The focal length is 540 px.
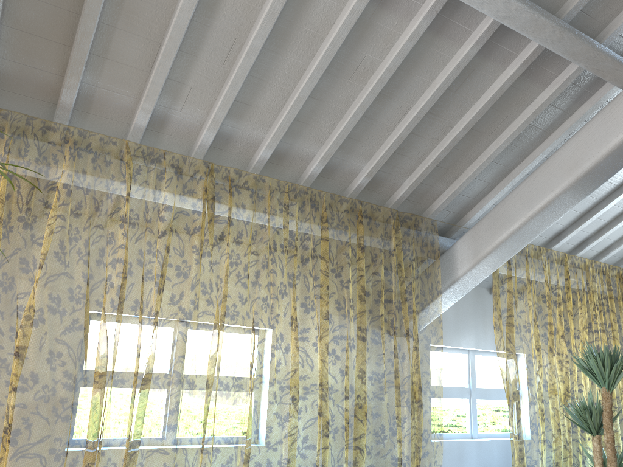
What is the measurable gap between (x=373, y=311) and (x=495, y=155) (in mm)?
5704

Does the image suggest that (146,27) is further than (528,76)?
No

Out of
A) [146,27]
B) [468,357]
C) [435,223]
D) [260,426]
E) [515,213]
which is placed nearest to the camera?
[146,27]

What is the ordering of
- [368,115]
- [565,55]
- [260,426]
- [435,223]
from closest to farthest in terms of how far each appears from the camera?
1. [565,55]
2. [368,115]
3. [260,426]
4. [435,223]

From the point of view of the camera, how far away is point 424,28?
320 centimetres

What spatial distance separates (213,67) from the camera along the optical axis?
320cm

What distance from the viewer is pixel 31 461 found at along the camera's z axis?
7567 mm

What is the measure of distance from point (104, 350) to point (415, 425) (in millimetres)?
10460

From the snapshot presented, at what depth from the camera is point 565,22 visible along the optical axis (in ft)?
10.9

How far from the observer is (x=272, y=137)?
11.9 feet

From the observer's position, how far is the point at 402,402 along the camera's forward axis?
888 cm

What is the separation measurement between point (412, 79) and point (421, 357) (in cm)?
698

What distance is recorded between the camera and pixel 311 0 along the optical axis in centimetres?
300

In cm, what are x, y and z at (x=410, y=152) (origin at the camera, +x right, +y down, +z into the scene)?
(76, -62, 411)

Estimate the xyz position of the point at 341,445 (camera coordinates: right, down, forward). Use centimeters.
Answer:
(47, 333, 848)

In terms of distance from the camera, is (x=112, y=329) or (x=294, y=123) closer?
(x=294, y=123)

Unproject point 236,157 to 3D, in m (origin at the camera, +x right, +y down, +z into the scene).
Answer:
(-0.53, -0.53, 3.80)

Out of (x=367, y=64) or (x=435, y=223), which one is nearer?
(x=367, y=64)

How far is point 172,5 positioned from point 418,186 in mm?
2418

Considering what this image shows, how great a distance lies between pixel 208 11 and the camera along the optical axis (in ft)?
9.61

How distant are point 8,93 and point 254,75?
140 centimetres

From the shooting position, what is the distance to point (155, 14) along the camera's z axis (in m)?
2.89

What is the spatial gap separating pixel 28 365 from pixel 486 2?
795 cm
